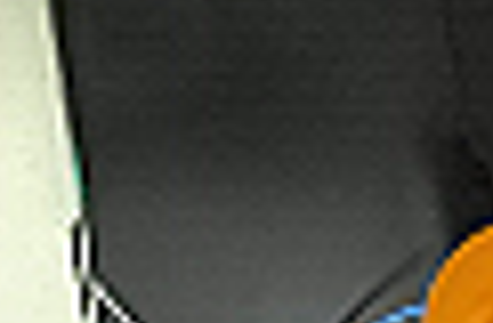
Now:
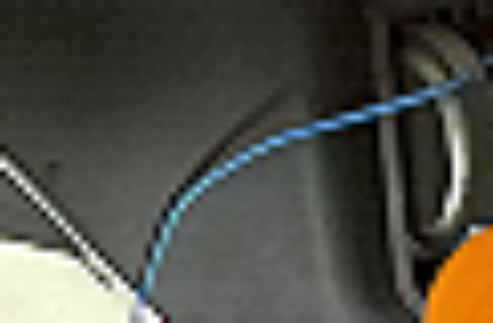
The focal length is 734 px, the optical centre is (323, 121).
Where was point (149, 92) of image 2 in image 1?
[278, 268]
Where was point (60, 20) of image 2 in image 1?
[195, 201]
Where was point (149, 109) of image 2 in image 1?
[278, 284]
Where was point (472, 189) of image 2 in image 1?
out of view
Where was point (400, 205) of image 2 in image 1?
out of view
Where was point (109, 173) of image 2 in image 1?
out of view
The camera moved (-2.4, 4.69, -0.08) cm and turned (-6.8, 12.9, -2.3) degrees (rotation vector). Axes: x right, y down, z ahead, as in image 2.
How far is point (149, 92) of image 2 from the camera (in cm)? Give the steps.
Match in image 1: (278, 268)
Lens distortion: small
Without the rotation = (278, 268) rotated by (6.8, -12.9, 2.3) degrees = (105, 178)
Disparity in y = 178 − 92 = 86 px
Pixels from centre = 178 − 121 = 57 px
Depth = (focal length × move down − pixels from centre × move ahead) ÷ disparity = (734 × 4.69 − 57 × (-0.08)) ÷ 86 = (3442.46 − (-4.56)) ÷ 86 = 3447.02 ÷ 86 = 40.1 cm
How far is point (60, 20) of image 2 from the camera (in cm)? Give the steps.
Match in image 1: (195, 201)
Lens distortion: small
Without the rotation = (195, 201) rotated by (6.8, -12.9, 2.3) degrees = (14, 107)
Disparity in y = 107 − 20 = 87 px
Pixels from centre = 107 − 121 = -14 px
Depth = (focal length × move down − pixels from centre × move ahead) ÷ disparity = (734 × 4.69 − (-14) × (-0.08)) ÷ 87 = (3442.46 − 1.12) ÷ 87 = 3441.34 ÷ 87 = 39.6 cm
